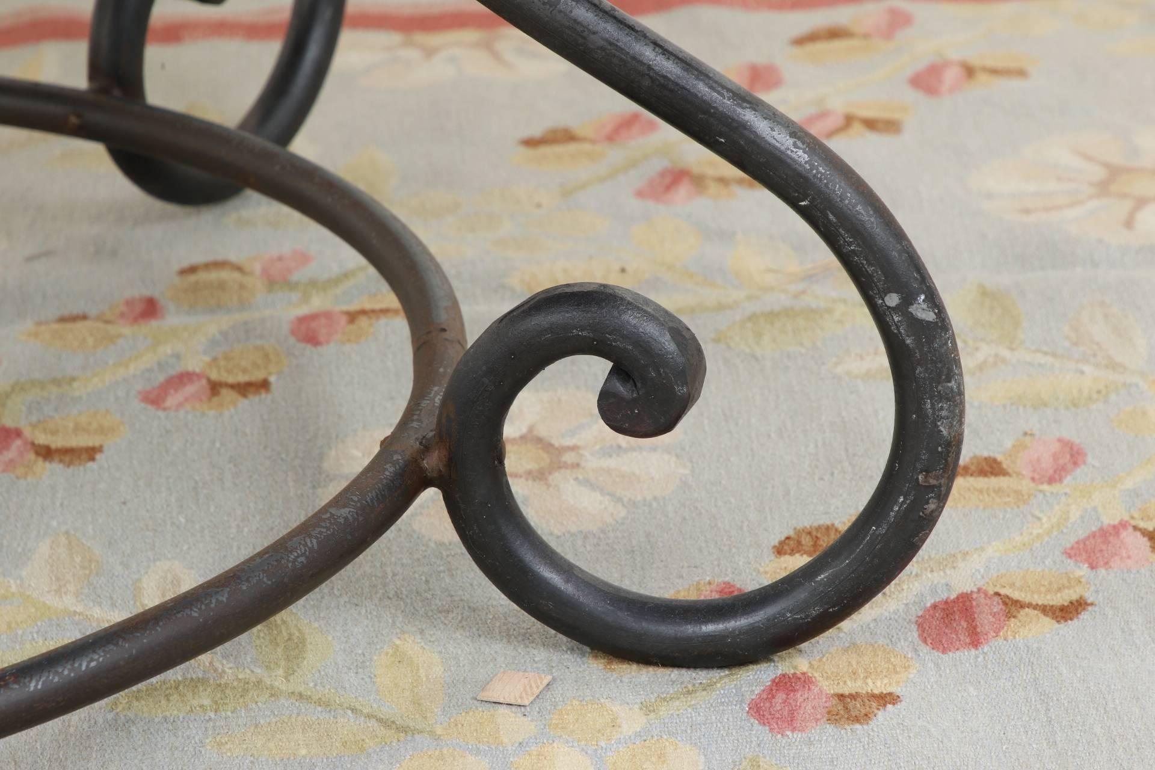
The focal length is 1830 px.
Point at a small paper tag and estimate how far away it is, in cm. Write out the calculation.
Pixel: (514, 687)
Endpoints: (477, 694), (552, 678)
Span in the image = sqrt((552 - 477)**2 + (694 - 678)**2) = 77 px
True span ~ 2.5 cm
Distance = focal length * true span / span in the image = 1830 * 2.5 / 77 = 59.4 cm
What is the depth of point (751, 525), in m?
0.67
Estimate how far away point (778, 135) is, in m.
0.54
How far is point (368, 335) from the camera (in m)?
0.79
